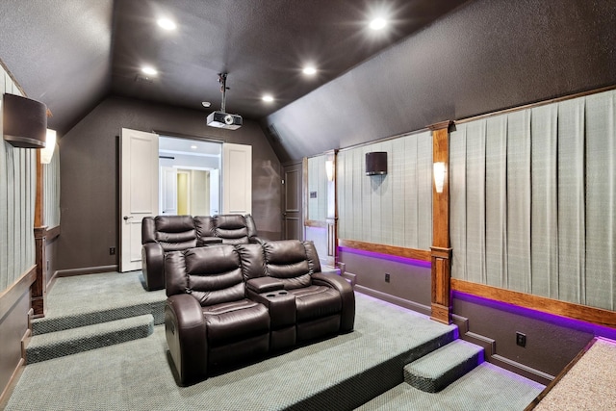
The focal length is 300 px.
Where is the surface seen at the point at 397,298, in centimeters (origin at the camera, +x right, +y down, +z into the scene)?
(119, 125, 397)

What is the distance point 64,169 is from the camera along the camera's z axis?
441 cm

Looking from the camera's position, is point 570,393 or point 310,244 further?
point 310,244

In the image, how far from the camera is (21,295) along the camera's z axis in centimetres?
243

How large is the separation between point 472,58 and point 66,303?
477 centimetres

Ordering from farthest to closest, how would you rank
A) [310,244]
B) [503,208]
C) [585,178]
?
[310,244] → [503,208] → [585,178]

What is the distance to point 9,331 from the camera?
2.12 metres

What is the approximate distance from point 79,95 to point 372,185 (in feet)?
12.9

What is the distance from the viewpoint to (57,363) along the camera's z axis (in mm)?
2482

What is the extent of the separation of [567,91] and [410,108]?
4.74ft

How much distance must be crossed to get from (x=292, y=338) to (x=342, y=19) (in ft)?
9.39

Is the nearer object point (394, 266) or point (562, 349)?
point (562, 349)

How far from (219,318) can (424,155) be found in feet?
9.55

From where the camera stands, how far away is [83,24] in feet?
7.87

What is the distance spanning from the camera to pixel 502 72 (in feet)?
8.68

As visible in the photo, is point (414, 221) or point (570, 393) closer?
point (570, 393)

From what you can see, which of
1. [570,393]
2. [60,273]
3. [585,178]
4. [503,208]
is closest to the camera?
[570,393]

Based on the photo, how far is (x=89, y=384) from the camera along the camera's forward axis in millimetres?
2172

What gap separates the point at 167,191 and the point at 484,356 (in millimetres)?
8248

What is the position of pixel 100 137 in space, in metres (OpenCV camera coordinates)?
(-3.25, -1.07, 4.66)

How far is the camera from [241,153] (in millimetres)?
5930

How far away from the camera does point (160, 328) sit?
3.16 m

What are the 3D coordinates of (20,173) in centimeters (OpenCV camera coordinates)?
(-235, -26, 244)
